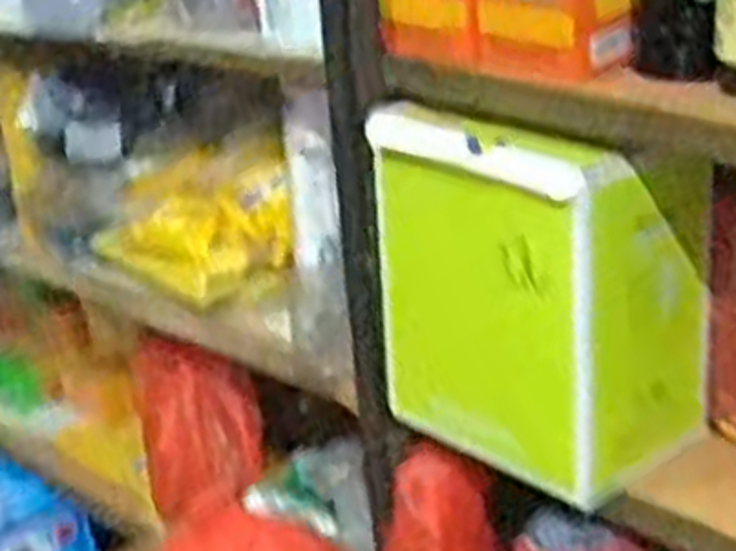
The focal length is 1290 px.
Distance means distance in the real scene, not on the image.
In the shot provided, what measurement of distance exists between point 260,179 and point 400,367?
361 mm

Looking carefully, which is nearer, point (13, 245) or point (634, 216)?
point (634, 216)

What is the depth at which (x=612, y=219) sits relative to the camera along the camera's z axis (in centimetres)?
89.4

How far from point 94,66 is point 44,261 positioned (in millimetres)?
252

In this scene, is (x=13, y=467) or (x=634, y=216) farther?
(x=13, y=467)

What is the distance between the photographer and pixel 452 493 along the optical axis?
1097 millimetres

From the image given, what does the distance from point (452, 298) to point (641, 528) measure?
223mm

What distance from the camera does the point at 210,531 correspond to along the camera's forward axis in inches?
50.45

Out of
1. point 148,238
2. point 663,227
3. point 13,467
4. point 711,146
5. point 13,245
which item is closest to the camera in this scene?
point 711,146

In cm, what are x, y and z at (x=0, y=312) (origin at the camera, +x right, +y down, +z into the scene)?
(-58.1, 5.8, 208.2)

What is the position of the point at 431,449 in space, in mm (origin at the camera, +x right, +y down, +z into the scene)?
(55, 148, 1101)

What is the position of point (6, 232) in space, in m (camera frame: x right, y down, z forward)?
(-0.453, -0.055, 1.640)

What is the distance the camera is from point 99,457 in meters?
1.751

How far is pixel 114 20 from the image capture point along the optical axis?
128.0 cm

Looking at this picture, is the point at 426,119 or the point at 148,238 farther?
the point at 148,238

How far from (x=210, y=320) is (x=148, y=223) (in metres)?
0.141

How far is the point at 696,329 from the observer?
1004 millimetres

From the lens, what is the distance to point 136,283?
1432 millimetres

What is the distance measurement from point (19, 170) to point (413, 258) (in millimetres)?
744

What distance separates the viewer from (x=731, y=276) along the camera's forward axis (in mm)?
1018

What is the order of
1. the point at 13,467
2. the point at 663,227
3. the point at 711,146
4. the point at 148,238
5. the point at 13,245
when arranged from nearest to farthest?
1. the point at 711,146
2. the point at 663,227
3. the point at 148,238
4. the point at 13,245
5. the point at 13,467

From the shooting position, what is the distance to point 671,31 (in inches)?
35.61

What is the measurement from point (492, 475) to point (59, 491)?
89.6cm
